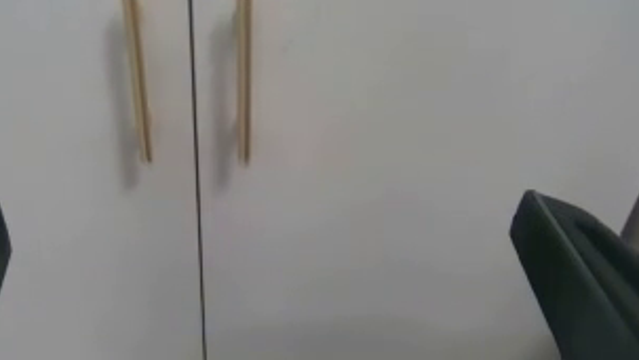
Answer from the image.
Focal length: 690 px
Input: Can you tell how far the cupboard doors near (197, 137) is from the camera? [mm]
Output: About 577 millimeters from the camera.
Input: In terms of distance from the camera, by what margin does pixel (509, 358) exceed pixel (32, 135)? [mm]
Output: Just about 240 millimeters.
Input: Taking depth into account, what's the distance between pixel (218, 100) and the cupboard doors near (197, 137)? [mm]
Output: About 41 millimeters.
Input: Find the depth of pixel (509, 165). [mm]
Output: Maybe 632 millimeters.
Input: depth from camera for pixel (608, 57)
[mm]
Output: About 582 millimeters from the camera.
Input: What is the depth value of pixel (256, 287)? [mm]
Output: Pixel (256, 287) sits about 688 millimeters away.
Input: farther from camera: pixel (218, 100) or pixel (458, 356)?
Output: It would be pixel (458, 356).
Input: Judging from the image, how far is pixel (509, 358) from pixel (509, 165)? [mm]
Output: Looks like 273 millimeters.
